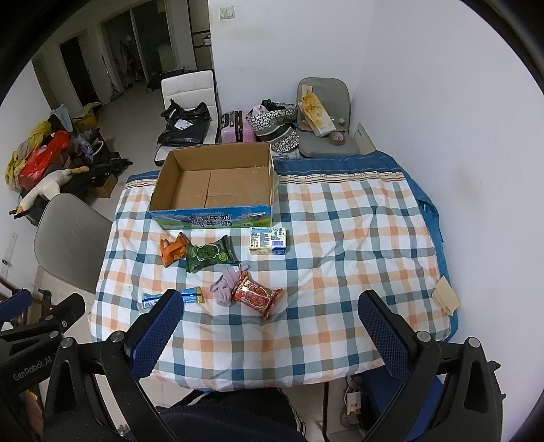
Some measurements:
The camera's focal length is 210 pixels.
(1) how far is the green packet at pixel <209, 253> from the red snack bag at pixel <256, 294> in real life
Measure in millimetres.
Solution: about 151 millimetres
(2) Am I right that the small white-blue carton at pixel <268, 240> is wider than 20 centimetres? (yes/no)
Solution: no
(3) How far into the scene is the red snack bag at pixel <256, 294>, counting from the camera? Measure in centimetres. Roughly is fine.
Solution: about 48 centimetres
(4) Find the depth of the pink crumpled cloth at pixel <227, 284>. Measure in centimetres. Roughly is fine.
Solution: about 47 centimetres
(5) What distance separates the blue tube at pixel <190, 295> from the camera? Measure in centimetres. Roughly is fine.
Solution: about 47 centimetres
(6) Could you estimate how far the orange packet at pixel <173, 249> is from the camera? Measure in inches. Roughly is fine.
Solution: about 20 inches
